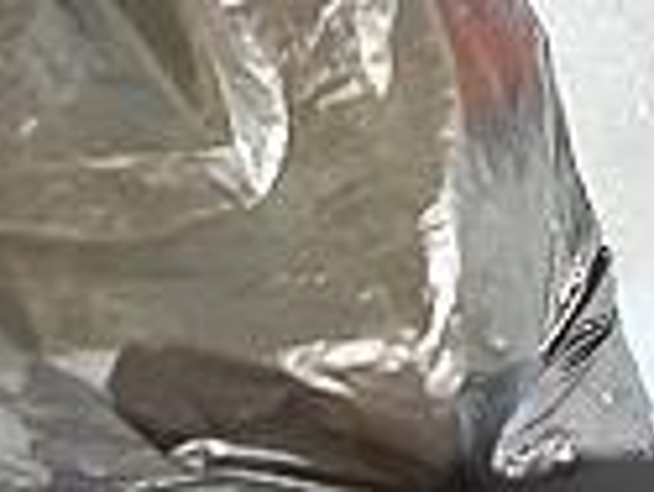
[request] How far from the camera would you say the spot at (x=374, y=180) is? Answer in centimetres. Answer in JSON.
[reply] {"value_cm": 12.3}
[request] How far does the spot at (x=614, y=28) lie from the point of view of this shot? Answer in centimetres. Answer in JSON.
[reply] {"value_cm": 80.7}
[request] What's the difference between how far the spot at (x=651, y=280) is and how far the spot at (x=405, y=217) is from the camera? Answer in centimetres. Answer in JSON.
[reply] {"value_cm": 83.1}
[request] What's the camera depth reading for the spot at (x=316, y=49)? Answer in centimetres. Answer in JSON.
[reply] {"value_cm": 12.4}
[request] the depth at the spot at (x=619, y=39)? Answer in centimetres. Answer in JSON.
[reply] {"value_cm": 81.7}
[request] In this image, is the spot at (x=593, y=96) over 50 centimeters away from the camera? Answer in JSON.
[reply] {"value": true}
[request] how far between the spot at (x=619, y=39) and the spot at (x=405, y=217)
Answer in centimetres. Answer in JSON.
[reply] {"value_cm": 90.7}
